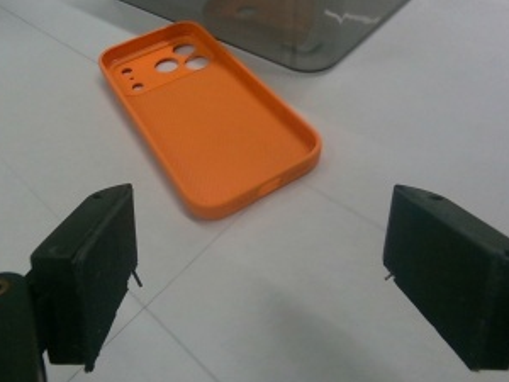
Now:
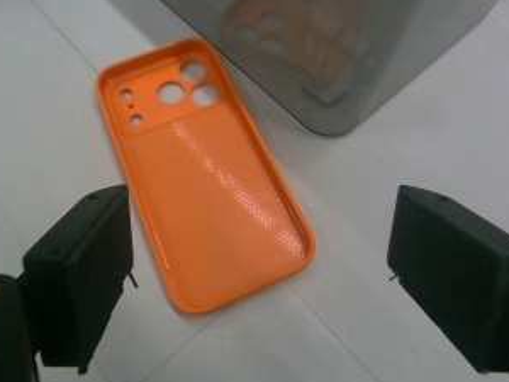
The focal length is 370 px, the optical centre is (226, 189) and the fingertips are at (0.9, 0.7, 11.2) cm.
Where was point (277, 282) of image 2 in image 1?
[291, 181]
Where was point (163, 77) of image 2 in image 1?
[159, 56]
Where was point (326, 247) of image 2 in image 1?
[331, 149]
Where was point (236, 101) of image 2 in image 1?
[226, 56]
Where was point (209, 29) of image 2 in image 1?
[194, 18]
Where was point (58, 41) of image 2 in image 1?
[62, 49]
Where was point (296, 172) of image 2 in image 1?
[290, 101]
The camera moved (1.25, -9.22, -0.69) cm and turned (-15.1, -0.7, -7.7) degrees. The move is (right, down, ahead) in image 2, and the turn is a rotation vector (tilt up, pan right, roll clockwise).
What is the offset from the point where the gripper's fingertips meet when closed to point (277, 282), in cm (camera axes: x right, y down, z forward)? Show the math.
Same point in image 1: (291, 181)
Lens distortion: small
Without the rotation = (291, 181) rotated by (15.1, 0.7, 7.7) degrees = (306, 90)
Parallax in y = 90 - 282 = -192 px
Pixels from centre = 90 - 189 = -99 px
Depth = (focal length × move down - pixels from centre × move ahead) / parallax = (370 × (-9.22) - (-99) × (-0.69)) / (-192) = (-3411.4 - 68.31) / (-192) = -3479.71 / (-192) = 18.1 cm
Right of the camera = (x - centre x) × depth / focal length = (277 - 226) × 18.1 / 370 = 2.5 cm
Down from the camera = (y - centre y) × depth / focal length = (282 - 189) × 18.1 / 370 = 4.5 cm
Offset = (right, down, depth) - fingertips = (2.5, 4.5, 18.1) - (0.9, 0.7, 11.2) = (1.6, 3.8, 6.9) cm
Would closing now pinch that exact spot? no
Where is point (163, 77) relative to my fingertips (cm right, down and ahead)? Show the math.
Same point in image 1: (159, 56)
Lens distortion: small
Without the rotation = (159, 56) rotated by (15.1, 0.7, 7.7) degrees = (182, -77)
Parallax in y = -77 - 77 = -154 px
Pixels from centre = -77 - 189 = -266 px
Depth = (focal length × move down - pixels from centre × move ahead) / parallax = (370 × (-9.22) - (-266) × (-0.69)) / (-154) = (-3411.4 - 183.54) / (-154) = -3594.94 / (-154) = 23.3 cm
Right of the camera = (x - centre x) × depth / focal length = (163 - 226) × 23.3 / 370 = -4.0 cm
Down from the camera = (y - centre y) × depth / focal length = (77 - 189) × 23.3 / 370 = -7.1 cm
Offset = (right, down, depth) - fingertips = (-4.0, -7.1, 23.3) - (0.9, 0.7, 11.2) = (-4.9, -7.8, 12.1) cm
Would closing now pinch that exact spot? no
